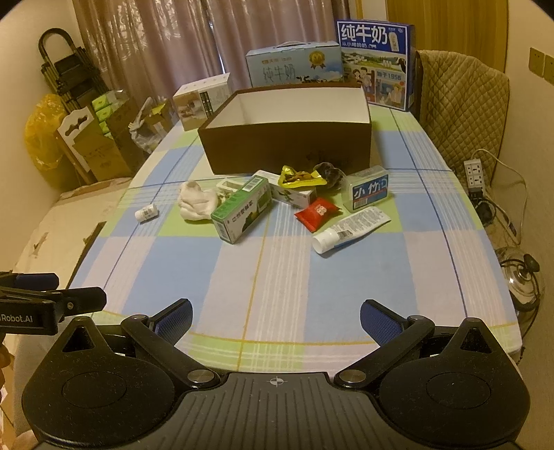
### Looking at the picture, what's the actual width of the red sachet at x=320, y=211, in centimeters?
Approximately 3.8 cm

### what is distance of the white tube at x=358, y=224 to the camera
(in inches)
Approximately 15.5 in

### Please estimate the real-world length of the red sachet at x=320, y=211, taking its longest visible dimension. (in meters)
Approximately 0.059 m

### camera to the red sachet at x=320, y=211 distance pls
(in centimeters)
Approximately 41.0 cm

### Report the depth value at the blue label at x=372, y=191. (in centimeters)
Approximately 40.9 cm

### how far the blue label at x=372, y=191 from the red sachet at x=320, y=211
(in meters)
Approximately 0.097 m

